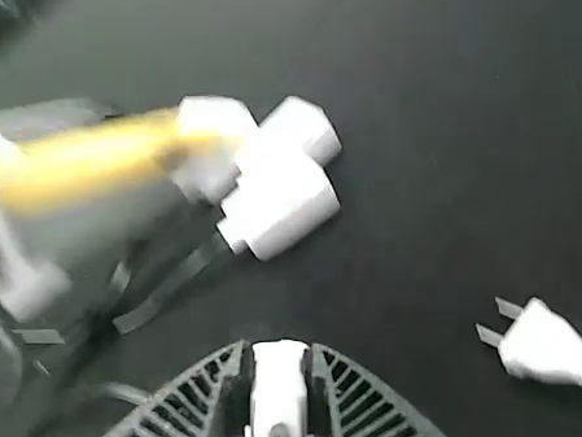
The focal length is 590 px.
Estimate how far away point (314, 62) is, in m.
0.336
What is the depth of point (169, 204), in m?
0.320
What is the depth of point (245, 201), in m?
0.280
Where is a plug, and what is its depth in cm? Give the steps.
Position in the image: (541, 348)
Edge pixels: (539, 381), (576, 330)
Size in pixels = sqrt((576 - 539)**2 + (381 - 330)**2) = 63 px
Real size ~ 2.1 cm
Depth = focal length * real size / size in pixels = 590 * 2.1 / 63 = 19.7 cm
